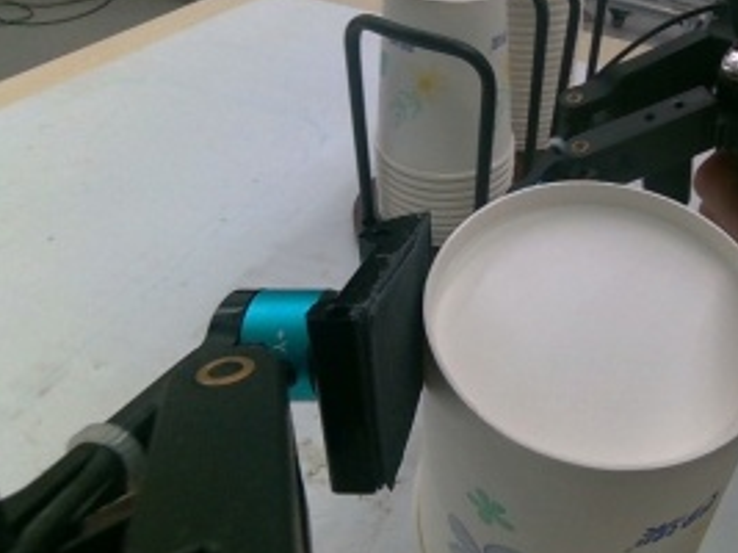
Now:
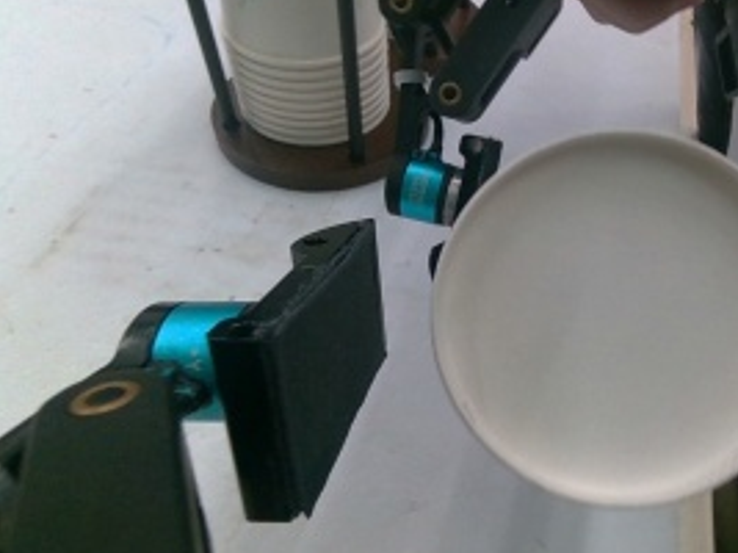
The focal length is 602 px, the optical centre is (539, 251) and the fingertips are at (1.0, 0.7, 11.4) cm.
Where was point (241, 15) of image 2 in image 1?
[394, 133]
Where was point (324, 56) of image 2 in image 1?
[460, 171]
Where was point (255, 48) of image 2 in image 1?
[401, 161]
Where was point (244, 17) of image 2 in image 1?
[396, 136]
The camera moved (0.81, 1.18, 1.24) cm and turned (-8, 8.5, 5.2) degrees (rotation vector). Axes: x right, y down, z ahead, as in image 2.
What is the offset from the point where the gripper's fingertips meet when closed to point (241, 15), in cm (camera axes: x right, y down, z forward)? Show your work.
Match in image 1: (394, 133)
Lens distortion: small
Without the rotation = (394, 133) rotated by (8, -8.5, -5.2) degrees = (272, 53)
Disparity in y = 53 − 15 = 38 px
Pixels from centre = 53 − 251 = -198 px
Depth = (focal length × move down − pixels from centre × move ahead) / disparity = (602 × 1.18 − (-198) × 1.24) / 38 = (710.36 − (-245.52)) / 38 = 955.88 / 38 = 25.2 cm
Right of the camera ≈ -12.6 cm
Down from the camera ≈ -10.0 cm
Offset = (right, down, depth) − fingertips = (-12.6, -10.0, 25.2) − (1.0, 0.7, 11.4) = (-13.6, -10.7, 13.8) cm
Would the fingertips close on that exact spot? no
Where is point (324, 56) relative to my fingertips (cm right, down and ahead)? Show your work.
Match in image 1: (460, 171)
Lens distortion: small
Without the rotation = (460, 171) rotated by (8, -8.5, -5.2) degrees = (351, 91)
Disparity in y = 91 − 56 = 35 px
Pixels from centre = 91 − 251 = -160 px
Depth = (focal length × move down − pixels from centre × move ahead) / disparity = (602 × 1.18 − (-160) × 1.24) / 35 = (710.36 − (-198.4)) / 35 = 908.76 / 35 = 26.0 cm
Right of the camera = (x − centre x) × depth / focal length = (324 − 539) × 26.0 / 602 = -9.3 cm
Down from the camera = (y − centre y) × depth / focal length = (56 − 251) × 26.0 / 602 = -8.4 cm
Offset = (right, down, depth) − fingertips = (-9.3, -8.4, 26.0) − (1.0, 0.7, 11.4) = (-10.3, -9.1, 14.6) cm
Would the fingertips close on that exact spot? no
